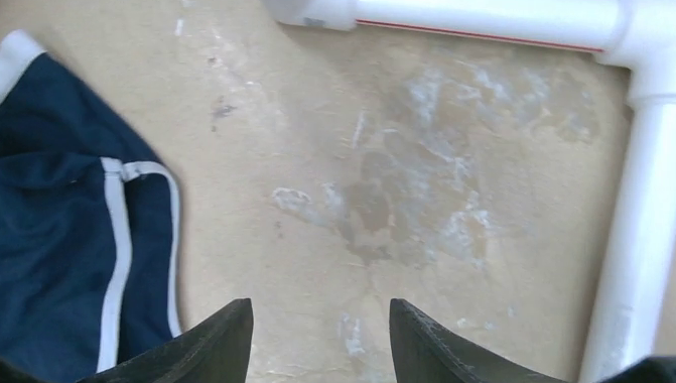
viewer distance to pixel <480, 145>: 23.0 cm
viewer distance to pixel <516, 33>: 21.0 cm
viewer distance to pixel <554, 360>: 22.8 cm
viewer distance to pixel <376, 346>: 23.3 cm
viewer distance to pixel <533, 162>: 22.9 cm
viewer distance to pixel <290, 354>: 23.5 cm
